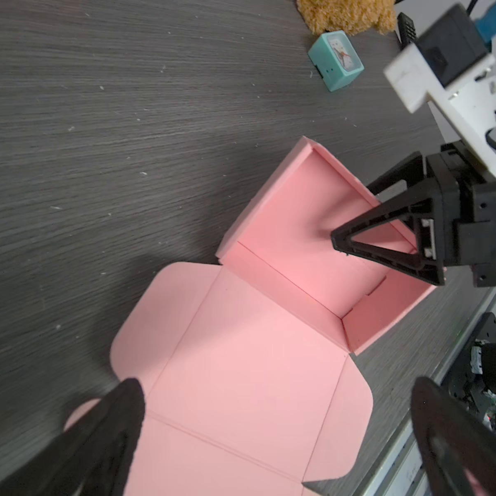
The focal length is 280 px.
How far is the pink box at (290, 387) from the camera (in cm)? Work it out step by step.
Real span ≈ 20.7 cm
Opposite edges: (173, 263), (356, 457)
Span in pixels = √((356 − 173)² + (457 − 263)²) = 267 px
Distance = focal length × real span / span in pixels = 280 × 20.7 / 267 = 21.7 cm
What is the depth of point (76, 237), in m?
0.183
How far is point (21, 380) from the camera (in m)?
0.152
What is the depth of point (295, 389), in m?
0.215
